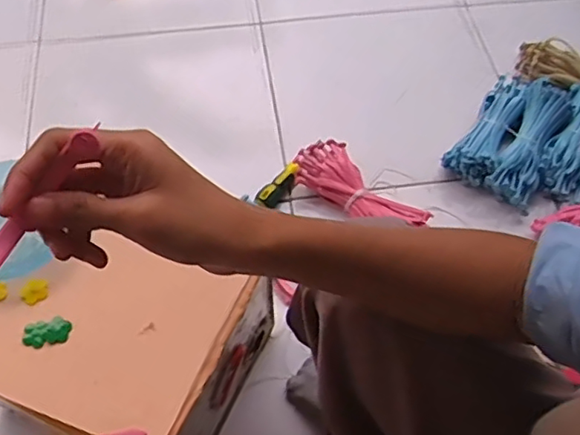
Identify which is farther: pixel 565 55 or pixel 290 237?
pixel 565 55

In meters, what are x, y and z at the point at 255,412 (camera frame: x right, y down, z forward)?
(-0.041, 0.233, 0.711)

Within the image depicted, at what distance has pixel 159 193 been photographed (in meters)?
0.283

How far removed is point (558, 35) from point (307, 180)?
2.407 feet

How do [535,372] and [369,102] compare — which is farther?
[369,102]

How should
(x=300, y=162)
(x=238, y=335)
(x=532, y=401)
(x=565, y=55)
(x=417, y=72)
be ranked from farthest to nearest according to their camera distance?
(x=417, y=72), (x=565, y=55), (x=300, y=162), (x=238, y=335), (x=532, y=401)

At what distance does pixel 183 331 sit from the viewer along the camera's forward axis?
0.524 m

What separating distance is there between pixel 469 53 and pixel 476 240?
82.4cm

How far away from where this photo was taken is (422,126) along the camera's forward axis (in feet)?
4.038

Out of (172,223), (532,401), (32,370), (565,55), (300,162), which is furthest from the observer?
(565,55)

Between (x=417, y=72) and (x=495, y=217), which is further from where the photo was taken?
(x=417, y=72)

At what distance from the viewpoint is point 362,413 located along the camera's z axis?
0.446m

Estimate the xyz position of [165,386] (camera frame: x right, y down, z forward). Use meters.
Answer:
(-0.104, 0.141, 0.499)

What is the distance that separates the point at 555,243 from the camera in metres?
0.352

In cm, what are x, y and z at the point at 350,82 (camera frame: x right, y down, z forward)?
(12.1, -27.3, 119.6)

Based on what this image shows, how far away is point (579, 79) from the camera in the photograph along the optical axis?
3.110 feet

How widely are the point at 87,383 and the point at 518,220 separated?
0.635 metres

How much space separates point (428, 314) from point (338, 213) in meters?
0.519

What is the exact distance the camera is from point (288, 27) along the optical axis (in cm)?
112.8

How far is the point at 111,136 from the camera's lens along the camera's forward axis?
28.4 cm

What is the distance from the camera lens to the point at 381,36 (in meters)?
1.113

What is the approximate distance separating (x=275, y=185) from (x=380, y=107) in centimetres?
45.2

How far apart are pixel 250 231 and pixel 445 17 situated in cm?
89.5
